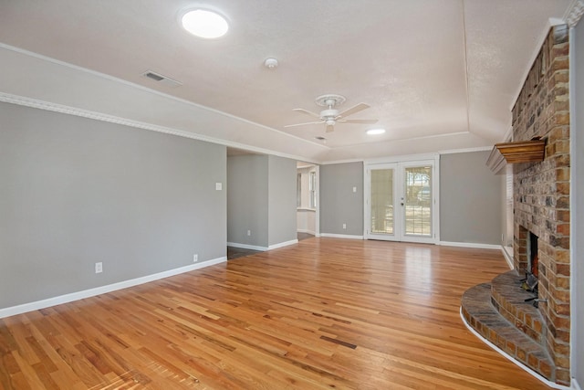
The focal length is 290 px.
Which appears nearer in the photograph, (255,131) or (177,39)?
(177,39)

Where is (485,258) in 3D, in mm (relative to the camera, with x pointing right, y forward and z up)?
(3583, 5305, -1163)

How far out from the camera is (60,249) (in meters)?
3.23

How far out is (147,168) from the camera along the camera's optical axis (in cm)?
407

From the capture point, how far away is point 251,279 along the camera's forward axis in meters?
4.11

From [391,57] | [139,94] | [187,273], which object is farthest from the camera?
[187,273]

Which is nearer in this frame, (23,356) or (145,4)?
(145,4)

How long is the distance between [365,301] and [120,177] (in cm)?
343

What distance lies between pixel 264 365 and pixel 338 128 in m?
4.26

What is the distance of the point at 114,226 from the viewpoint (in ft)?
12.1

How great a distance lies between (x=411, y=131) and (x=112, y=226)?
17.4ft

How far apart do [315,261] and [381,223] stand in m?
3.05

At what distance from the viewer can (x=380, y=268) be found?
4.69 m

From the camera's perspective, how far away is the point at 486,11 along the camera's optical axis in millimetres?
1771

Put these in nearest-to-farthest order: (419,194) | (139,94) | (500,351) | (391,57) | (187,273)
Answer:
(500,351) < (391,57) < (139,94) < (187,273) < (419,194)

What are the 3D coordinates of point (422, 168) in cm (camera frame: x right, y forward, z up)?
(318, 698, 64)

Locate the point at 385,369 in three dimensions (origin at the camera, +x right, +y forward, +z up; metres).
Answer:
(0.64, 1.98, -1.20)

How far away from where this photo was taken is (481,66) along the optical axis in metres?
2.55

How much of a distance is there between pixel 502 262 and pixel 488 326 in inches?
129

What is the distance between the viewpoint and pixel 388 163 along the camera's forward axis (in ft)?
24.3

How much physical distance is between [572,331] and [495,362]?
55cm

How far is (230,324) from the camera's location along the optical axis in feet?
8.80

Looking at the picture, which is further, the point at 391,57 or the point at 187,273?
the point at 187,273
